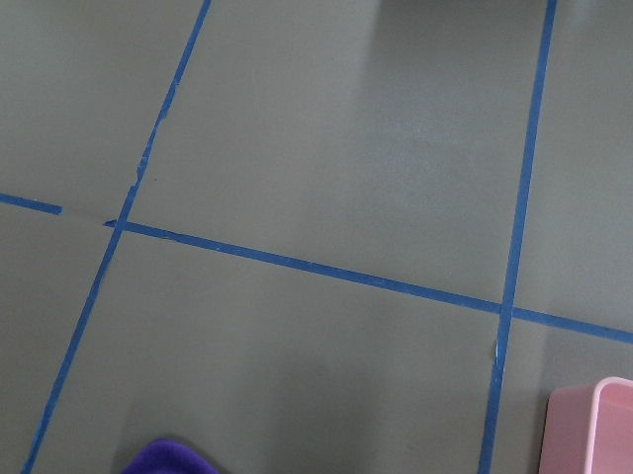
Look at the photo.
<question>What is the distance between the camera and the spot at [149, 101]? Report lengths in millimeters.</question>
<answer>Approx. 527 millimeters.</answer>
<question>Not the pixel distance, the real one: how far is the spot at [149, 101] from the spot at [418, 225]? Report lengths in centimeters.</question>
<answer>Approx. 33.6 centimeters.</answer>
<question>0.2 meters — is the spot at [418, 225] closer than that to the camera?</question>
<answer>No.</answer>
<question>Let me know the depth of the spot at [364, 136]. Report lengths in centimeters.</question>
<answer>Approx. 48.9 centimeters.</answer>
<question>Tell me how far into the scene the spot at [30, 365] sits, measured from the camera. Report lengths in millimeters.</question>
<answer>Approx. 453 millimeters.</answer>
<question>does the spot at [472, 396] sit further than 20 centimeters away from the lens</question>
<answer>Yes.</answer>
